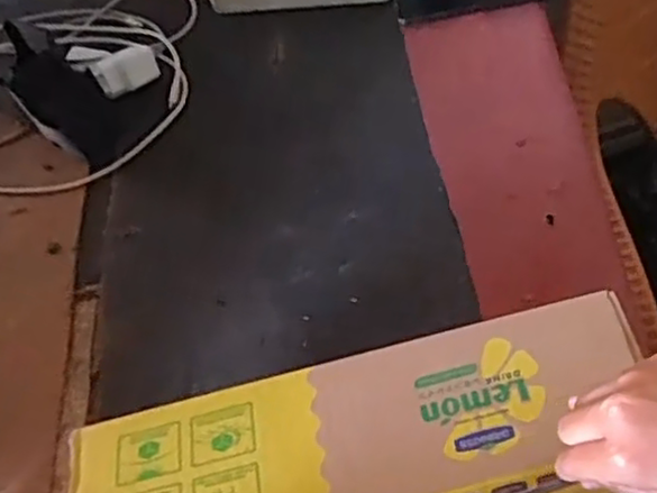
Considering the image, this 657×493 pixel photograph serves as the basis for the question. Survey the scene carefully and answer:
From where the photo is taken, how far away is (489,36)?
0.772 metres

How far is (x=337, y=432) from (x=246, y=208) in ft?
1.127

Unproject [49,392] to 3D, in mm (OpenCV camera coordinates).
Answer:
(-228, 124, 672)

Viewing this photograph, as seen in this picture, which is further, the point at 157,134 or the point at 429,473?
the point at 157,134

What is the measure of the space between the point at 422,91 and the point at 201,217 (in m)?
0.245

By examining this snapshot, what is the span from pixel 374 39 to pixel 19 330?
442 mm

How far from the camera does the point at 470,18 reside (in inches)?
31.04

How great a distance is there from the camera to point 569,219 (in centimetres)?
62.6

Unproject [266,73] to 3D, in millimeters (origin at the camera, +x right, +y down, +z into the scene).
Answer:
(-59, -175, 827)

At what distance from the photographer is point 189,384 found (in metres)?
0.641

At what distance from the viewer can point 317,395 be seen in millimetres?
451

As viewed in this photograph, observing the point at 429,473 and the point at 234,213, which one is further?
the point at 234,213

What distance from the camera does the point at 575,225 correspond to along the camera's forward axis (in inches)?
24.57

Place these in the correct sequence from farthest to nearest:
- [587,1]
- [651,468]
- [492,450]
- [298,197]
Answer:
[587,1] → [298,197] → [492,450] → [651,468]

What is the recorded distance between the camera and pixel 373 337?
61.8 centimetres

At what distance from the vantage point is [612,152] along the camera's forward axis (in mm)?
979

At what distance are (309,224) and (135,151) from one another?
0.203 m

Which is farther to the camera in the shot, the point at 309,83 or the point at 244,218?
the point at 309,83

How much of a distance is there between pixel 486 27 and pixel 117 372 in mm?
480

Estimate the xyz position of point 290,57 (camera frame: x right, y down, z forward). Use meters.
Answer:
(-0.035, -0.193, 0.830)

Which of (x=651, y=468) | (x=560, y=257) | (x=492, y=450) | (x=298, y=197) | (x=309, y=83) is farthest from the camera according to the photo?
(x=309, y=83)

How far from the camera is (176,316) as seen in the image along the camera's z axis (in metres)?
0.686

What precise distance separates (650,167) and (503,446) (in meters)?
0.702
